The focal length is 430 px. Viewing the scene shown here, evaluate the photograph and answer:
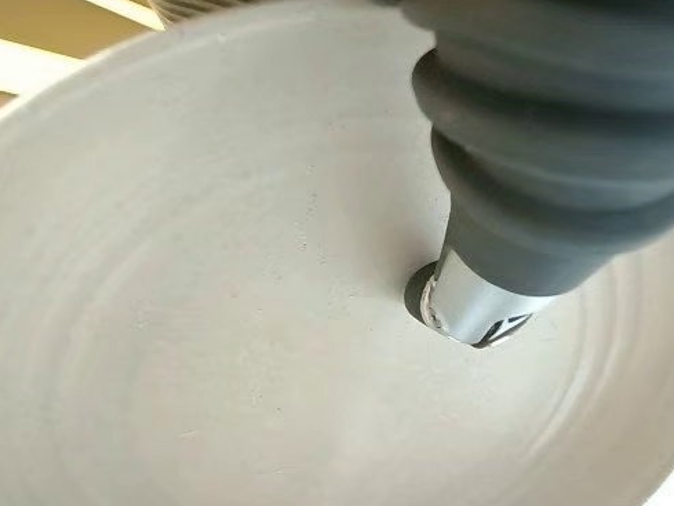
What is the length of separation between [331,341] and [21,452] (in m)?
0.08

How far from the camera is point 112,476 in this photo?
0.11 metres

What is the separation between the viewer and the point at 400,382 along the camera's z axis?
0.465 ft

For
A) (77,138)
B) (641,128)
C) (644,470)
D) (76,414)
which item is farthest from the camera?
(644,470)

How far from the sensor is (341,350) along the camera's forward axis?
5.13 inches

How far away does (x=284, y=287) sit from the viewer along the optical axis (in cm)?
11.4

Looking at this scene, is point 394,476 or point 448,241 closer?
point 448,241

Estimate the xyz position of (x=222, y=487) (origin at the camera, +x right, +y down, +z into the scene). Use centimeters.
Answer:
(-3.5, 7.2, 13.2)

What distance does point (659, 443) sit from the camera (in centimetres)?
14.3

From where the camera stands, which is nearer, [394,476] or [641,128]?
[641,128]

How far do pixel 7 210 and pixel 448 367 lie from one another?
0.12m

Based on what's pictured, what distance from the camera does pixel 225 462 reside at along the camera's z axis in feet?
0.43

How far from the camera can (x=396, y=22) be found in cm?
7.3

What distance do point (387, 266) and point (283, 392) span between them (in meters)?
0.05

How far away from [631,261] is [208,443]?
131 mm

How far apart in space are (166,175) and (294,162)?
27 mm

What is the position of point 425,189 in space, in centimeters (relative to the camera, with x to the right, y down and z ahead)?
(2.2, -1.6, 10.7)

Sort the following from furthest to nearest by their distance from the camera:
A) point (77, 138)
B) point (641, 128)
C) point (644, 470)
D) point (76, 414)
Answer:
point (644, 470), point (76, 414), point (77, 138), point (641, 128)

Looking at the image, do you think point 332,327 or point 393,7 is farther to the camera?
point 332,327

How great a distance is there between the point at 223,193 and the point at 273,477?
0.10m

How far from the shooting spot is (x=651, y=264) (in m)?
0.12

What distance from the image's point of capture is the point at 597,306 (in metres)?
0.13

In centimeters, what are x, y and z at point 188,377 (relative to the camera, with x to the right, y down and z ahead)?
(-4.0, 3.4, 11.6)
